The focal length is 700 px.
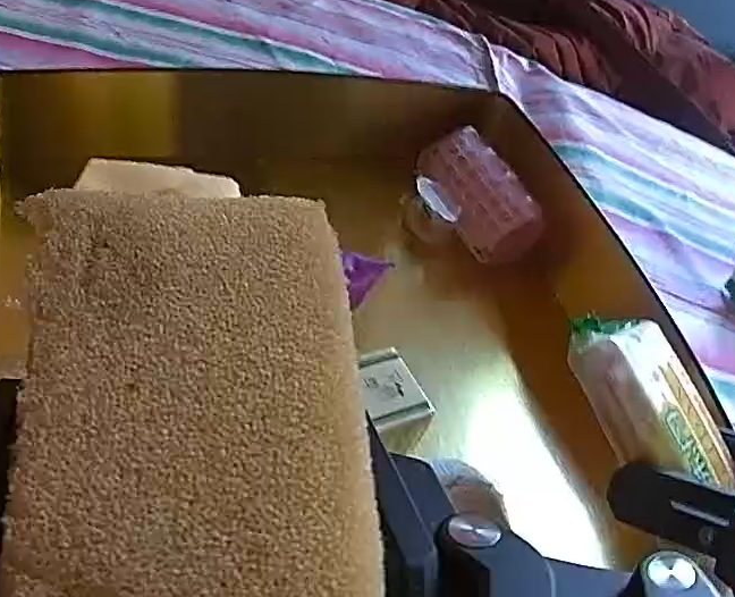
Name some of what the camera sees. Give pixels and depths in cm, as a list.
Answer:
- gold tray (562,217): 34.2 cm
- tan sponge (191,426): 8.2 cm

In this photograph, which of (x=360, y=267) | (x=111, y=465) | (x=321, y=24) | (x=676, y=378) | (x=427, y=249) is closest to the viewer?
(x=111, y=465)

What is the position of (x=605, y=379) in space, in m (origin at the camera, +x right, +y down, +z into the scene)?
(0.072, 0.025, 0.201)

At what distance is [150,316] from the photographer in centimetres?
8.9

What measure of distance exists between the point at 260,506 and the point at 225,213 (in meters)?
0.046

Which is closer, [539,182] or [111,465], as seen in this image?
[111,465]

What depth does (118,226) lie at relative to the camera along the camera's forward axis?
0.320ft

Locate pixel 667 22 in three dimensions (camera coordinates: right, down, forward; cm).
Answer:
(35.3, -28.4, 68.8)

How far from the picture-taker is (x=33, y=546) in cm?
6.9

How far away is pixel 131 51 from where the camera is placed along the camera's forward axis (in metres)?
0.380

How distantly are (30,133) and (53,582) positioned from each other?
10.38 inches

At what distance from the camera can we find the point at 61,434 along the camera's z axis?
7.8cm

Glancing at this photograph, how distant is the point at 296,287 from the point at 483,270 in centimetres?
26.2

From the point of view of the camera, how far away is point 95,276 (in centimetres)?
9.1

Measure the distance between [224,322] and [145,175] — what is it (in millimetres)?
191

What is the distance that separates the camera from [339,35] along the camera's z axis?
0.465 meters

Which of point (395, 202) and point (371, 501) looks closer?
point (371, 501)

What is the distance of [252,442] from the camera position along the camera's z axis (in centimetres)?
8.3
